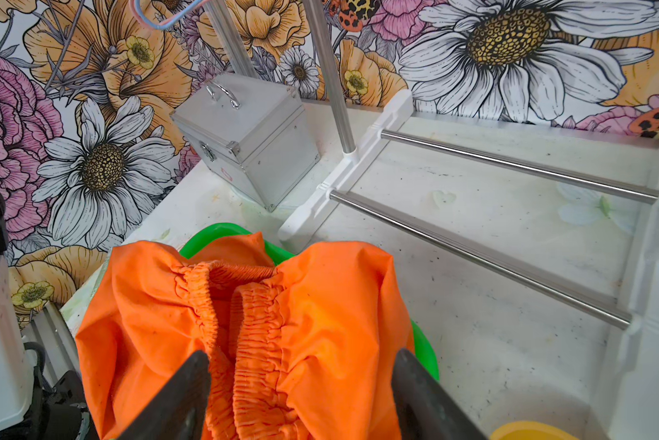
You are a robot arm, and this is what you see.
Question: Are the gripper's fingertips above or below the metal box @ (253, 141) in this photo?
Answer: In the photo, the gripper's fingertips are below the metal box @ (253, 141).

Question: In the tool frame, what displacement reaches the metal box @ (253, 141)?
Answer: Measured from the fingertips in the end effector's frame, the metal box @ (253, 141) lies 0.080 m left, 0.034 m down and 0.388 m forward.

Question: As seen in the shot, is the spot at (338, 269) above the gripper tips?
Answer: Yes.

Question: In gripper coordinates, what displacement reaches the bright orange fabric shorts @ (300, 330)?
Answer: Shift 0.001 m left, 0.130 m down and 0.122 m forward.

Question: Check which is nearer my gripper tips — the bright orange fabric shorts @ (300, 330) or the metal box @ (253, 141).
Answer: My pick is the bright orange fabric shorts.

